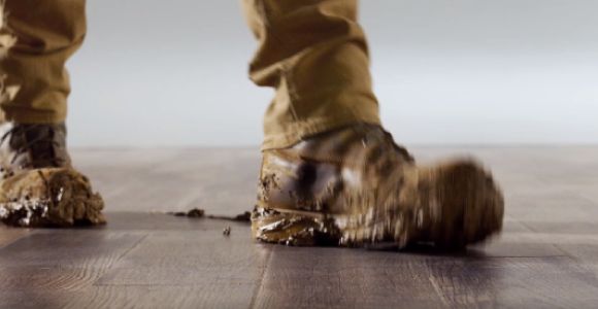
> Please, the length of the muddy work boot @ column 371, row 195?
Around 0.9ft
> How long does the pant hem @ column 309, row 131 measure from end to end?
Around 0.5ft
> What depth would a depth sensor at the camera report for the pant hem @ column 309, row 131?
Around 6.1ft
